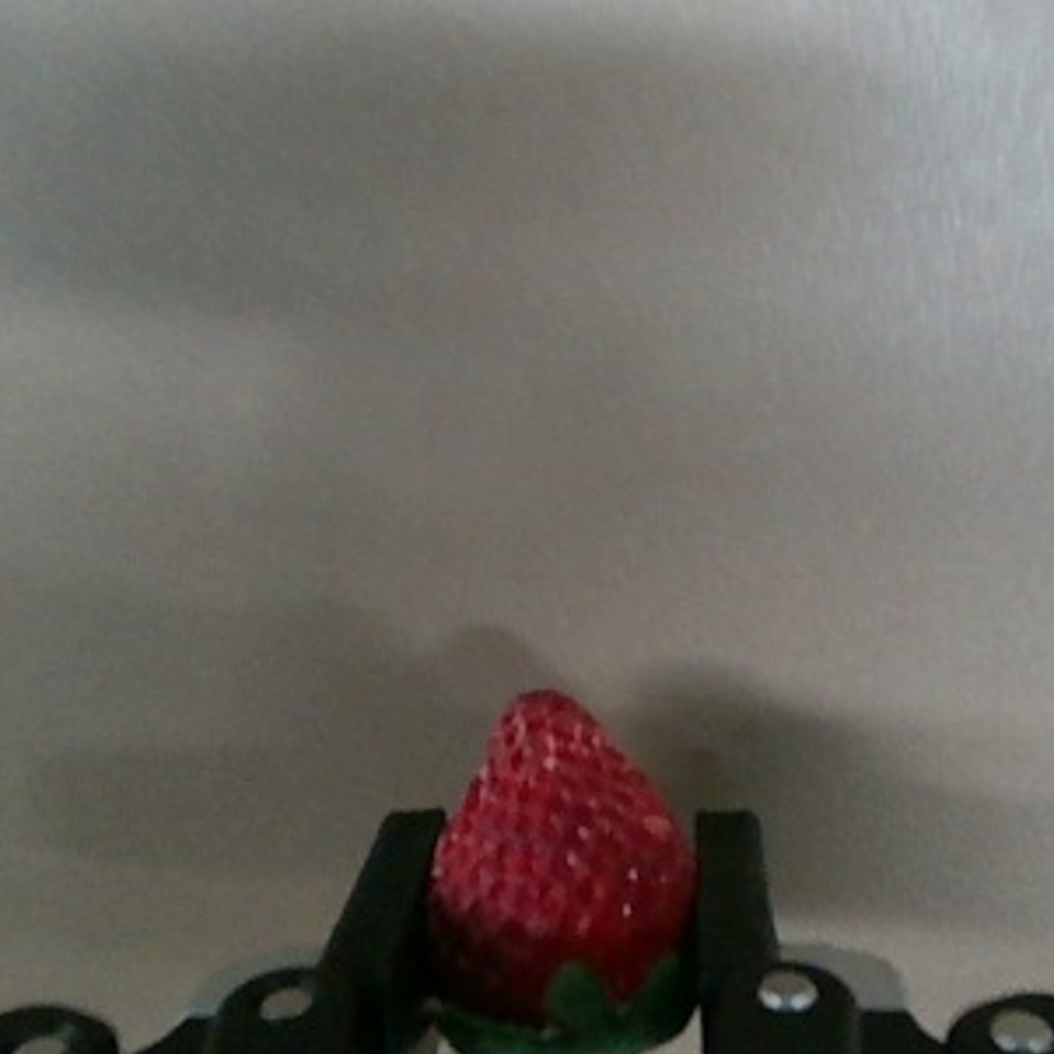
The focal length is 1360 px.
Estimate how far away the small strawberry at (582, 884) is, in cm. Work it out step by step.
Actual span ≈ 2.7 cm
Edge pixels: (433, 880), (692, 887)
Span in pixels = sqrt((692 - 433)^2 + (887 - 880)^2) = 259 px
Depth = focal length * actual span / span in pixels = 1360 * 2.7 / 259 = 14.2 cm
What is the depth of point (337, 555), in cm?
16.3
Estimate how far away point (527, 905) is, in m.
0.134
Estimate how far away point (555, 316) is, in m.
0.157
